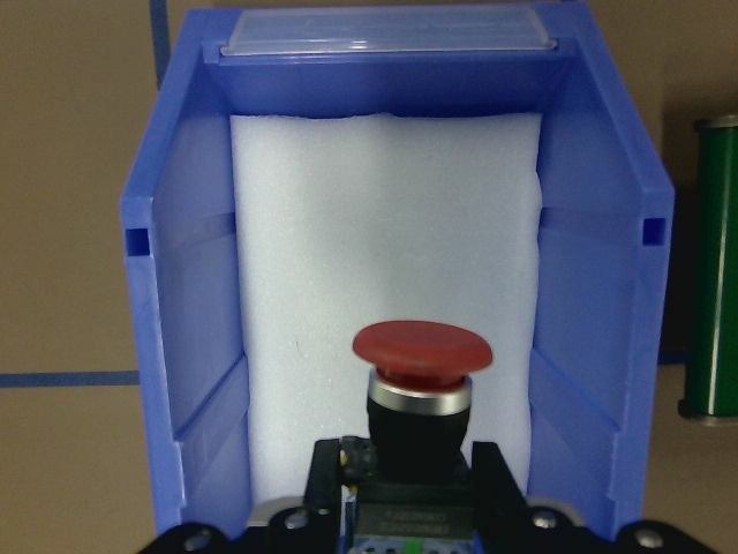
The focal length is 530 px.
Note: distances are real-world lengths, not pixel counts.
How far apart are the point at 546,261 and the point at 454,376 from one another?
18.1 centimetres

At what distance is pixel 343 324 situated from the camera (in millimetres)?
315

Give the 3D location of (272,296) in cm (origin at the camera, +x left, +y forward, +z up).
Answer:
(5.8, 31.1, -1.0)

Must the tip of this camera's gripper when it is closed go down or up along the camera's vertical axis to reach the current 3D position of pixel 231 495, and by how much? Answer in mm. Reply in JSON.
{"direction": "down", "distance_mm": 60}

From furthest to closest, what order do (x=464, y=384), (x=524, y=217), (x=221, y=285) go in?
1. (x=524, y=217)
2. (x=221, y=285)
3. (x=464, y=384)

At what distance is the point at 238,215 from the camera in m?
0.303

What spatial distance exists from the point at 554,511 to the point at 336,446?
0.202 feet

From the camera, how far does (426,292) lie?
312 mm

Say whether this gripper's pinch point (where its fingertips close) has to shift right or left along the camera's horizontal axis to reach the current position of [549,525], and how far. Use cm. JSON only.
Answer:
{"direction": "right", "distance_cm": 2.4}

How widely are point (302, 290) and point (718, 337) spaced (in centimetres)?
22.5

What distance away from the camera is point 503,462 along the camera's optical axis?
0.135 meters

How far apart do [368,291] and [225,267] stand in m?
0.082

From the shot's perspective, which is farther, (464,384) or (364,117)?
(364,117)

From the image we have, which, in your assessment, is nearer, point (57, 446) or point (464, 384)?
point (464, 384)

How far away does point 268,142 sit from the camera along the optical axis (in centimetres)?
29.6

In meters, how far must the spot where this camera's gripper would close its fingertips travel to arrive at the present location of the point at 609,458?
0.107

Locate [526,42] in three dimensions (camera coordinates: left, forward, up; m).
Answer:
(-0.073, 0.253, 0.112)

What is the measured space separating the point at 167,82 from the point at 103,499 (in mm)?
285

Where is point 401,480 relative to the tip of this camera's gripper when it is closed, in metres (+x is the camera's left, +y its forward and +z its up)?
(0.005, -0.024, 0.006)

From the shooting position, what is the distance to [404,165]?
0.300 m

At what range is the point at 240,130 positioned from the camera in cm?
29.4

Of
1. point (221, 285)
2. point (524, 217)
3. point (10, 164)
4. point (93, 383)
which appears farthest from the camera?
point (93, 383)

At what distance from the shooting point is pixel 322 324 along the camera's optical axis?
315 millimetres

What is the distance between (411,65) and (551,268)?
12.8cm

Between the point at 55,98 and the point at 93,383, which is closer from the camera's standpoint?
the point at 55,98

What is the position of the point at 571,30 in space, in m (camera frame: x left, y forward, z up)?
(-0.094, 0.252, 0.118)

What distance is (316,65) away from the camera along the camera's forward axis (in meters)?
0.256
